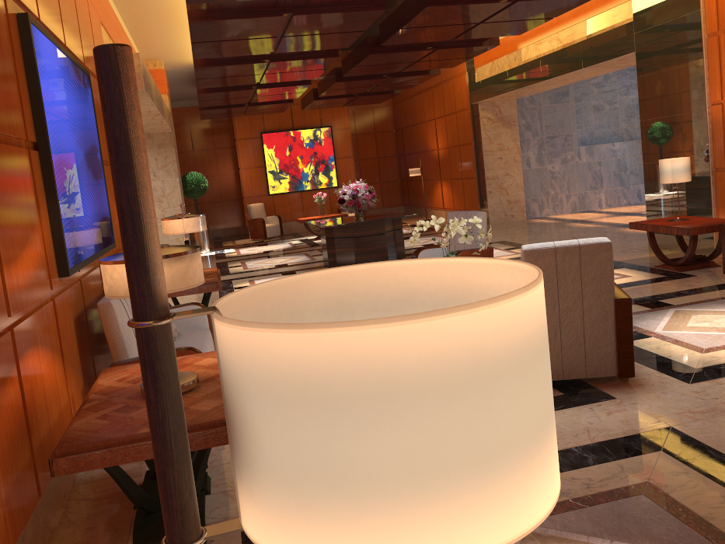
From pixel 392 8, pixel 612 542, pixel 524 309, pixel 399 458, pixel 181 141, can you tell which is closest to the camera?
pixel 399 458

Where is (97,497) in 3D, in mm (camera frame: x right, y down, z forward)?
(-1385, 1179, 3654)

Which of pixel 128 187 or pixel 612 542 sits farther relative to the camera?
pixel 612 542

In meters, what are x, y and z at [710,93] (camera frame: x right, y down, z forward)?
(4.20, -2.15, 8.22)

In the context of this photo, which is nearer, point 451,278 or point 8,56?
point 451,278

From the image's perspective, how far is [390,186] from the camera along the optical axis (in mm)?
22043

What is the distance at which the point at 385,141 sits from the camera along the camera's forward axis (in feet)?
71.6

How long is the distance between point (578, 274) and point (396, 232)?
7.30 metres

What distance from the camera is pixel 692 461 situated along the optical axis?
3304 millimetres

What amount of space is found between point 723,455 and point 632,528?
852 mm

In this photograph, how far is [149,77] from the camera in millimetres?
9059

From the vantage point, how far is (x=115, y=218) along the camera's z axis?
21.0 feet

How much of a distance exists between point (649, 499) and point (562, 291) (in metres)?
1.56

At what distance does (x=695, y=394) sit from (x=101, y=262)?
3.41 metres

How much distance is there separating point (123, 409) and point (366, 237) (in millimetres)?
8042

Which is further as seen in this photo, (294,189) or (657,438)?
(294,189)

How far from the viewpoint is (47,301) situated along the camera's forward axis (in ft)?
11.9

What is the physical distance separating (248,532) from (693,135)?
9224mm

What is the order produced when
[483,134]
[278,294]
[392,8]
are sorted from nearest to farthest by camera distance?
[278,294] < [392,8] < [483,134]

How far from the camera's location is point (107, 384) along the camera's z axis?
3540 mm

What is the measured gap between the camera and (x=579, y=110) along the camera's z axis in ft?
52.9

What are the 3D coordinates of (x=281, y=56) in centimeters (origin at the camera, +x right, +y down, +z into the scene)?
(-121, -323, 1020)

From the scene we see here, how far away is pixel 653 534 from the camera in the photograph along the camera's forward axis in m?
2.74
